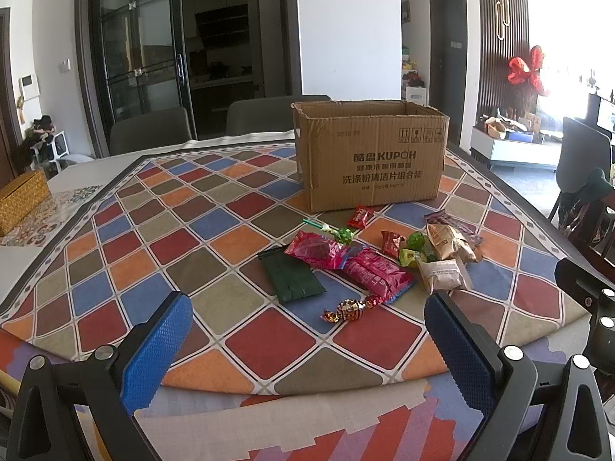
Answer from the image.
[request] With x increasing to the right across the image, is the x-coordinate of the green lollipop greater than that of the white packet near (x=442, y=274)?
[reply] no
[request] With a horizontal ruler's zero at the left edge of the photo, which has the smaller reading, the green lollipop or the white packet near (x=442, y=274)?
[reply] the green lollipop
